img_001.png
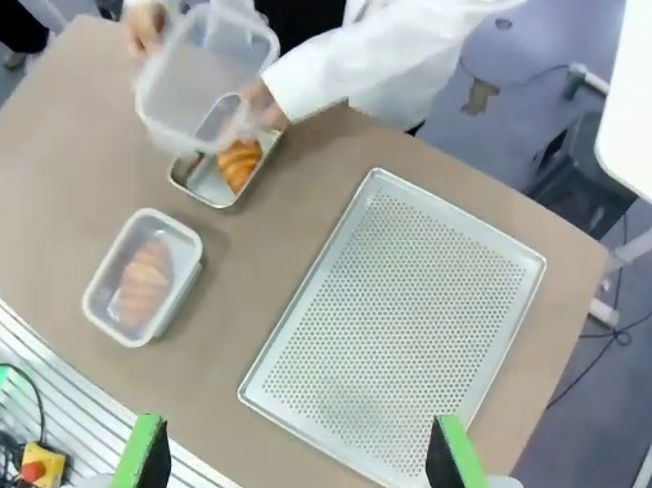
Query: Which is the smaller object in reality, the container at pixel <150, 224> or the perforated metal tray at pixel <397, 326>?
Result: the container
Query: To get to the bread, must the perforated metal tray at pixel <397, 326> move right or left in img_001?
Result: left
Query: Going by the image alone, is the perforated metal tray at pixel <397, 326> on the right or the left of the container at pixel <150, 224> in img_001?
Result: right
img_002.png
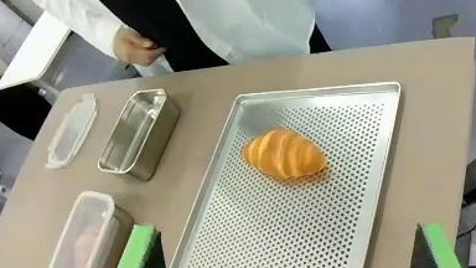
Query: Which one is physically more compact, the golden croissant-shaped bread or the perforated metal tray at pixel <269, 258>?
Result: the golden croissant-shaped bread
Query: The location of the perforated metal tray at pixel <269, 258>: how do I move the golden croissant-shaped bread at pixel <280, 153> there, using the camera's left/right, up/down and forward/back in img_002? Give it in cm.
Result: left: 1.5 cm, down: 14.0 cm and back: 3.5 cm
